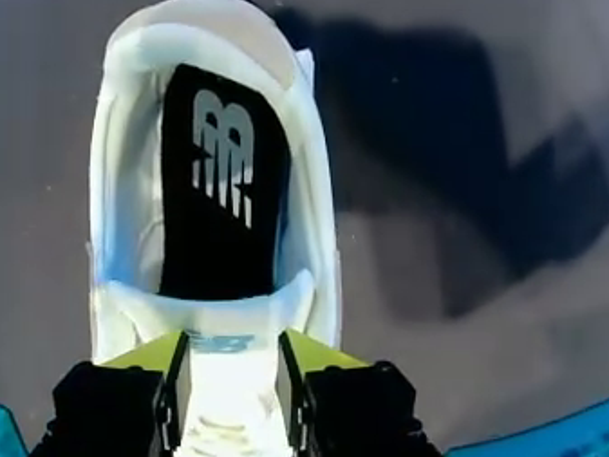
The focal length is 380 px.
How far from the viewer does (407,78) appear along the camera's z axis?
199 millimetres

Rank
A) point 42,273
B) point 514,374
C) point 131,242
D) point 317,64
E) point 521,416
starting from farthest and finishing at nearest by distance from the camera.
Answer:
point 521,416, point 514,374, point 42,273, point 317,64, point 131,242

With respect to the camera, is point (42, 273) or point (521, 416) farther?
point (521, 416)

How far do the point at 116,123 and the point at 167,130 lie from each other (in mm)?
37

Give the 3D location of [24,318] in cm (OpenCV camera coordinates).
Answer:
(-20.3, 7.5, 22.4)

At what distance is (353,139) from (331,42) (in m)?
0.055

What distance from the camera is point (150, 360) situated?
0.301 ft

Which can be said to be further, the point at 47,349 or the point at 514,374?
the point at 514,374

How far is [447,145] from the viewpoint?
0.698 feet

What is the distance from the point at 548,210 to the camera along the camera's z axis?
0.768 feet

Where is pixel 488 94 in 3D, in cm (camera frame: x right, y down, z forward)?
(11.7, -7.7, 20.6)

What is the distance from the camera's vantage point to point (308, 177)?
125 mm

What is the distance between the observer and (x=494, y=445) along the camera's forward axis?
299 mm

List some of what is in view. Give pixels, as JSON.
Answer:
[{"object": "white tongue", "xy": [230, 427]}]

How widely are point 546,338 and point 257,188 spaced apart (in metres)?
0.281

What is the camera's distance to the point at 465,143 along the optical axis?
0.701 ft

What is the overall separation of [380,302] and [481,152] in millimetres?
112

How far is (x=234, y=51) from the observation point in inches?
3.36
